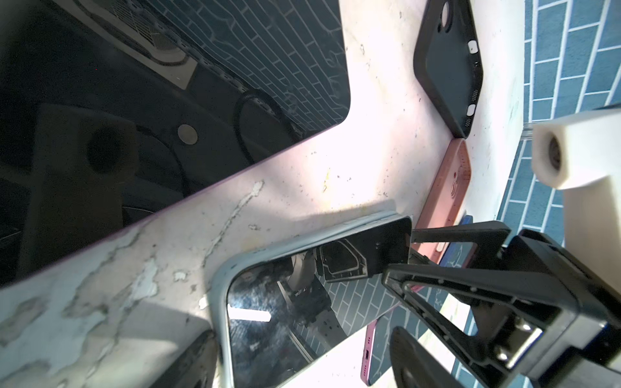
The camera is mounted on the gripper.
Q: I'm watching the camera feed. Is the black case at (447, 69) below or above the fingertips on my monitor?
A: above
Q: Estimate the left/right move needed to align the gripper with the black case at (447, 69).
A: 13.5 centimetres to the right
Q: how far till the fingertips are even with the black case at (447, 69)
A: 16.7 centimetres
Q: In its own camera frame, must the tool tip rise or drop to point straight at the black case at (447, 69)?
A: up
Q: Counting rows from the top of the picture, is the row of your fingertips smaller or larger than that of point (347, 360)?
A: smaller
